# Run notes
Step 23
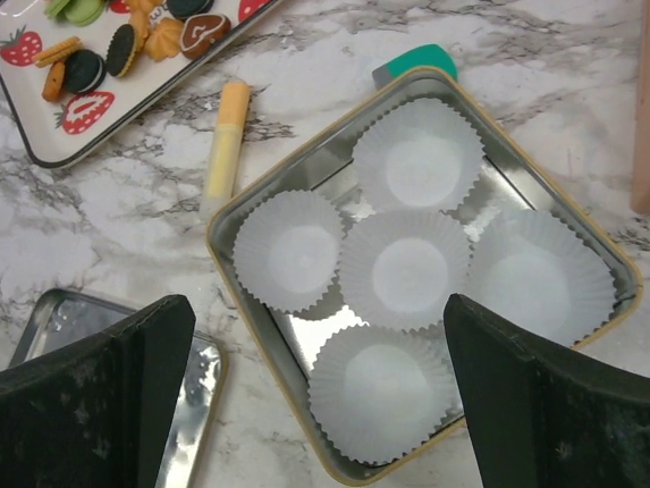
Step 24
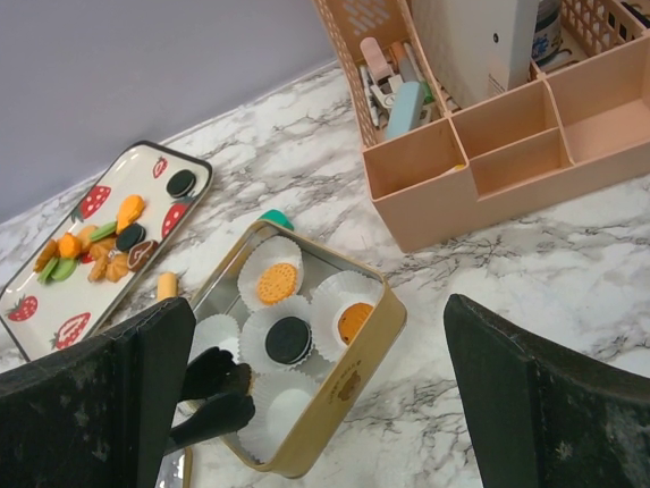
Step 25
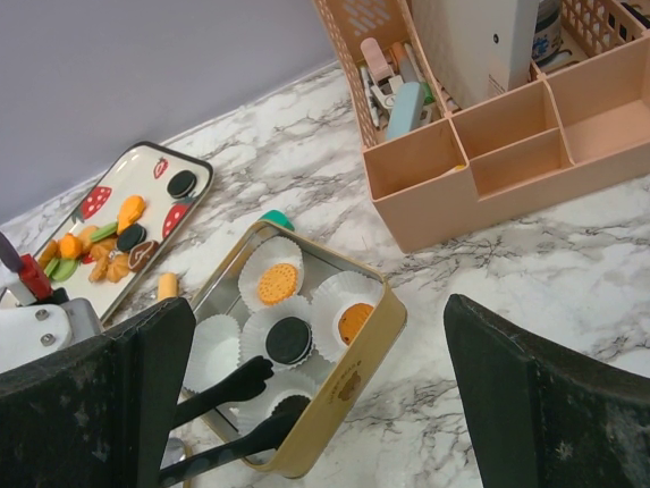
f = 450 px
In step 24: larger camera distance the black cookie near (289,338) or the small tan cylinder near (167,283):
the small tan cylinder
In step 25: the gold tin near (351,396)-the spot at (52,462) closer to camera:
the spot at (52,462)
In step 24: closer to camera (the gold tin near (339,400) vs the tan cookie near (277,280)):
the gold tin
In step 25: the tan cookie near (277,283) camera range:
46.3 cm
